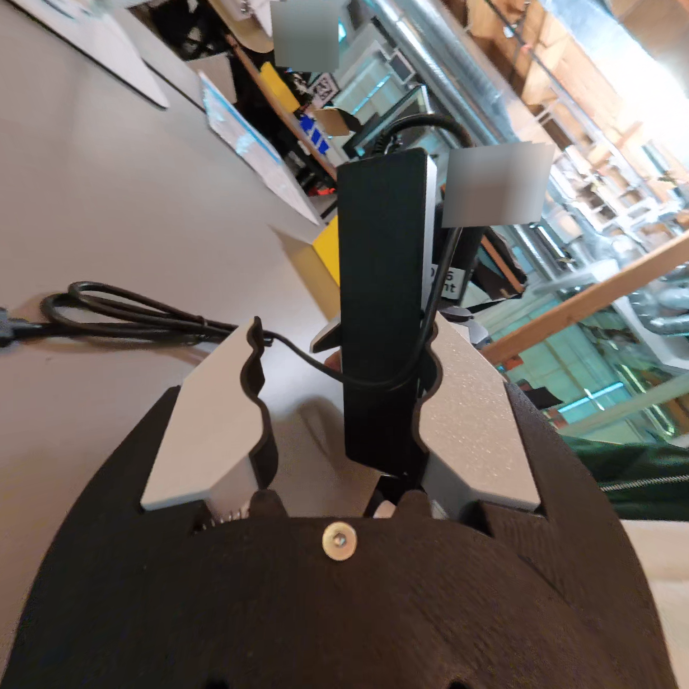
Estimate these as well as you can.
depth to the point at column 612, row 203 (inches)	133.5
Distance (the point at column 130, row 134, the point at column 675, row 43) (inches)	120.1
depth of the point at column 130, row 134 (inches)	10.2
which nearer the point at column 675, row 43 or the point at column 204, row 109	point at column 204, row 109
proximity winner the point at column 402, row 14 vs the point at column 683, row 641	point at column 683, row 641
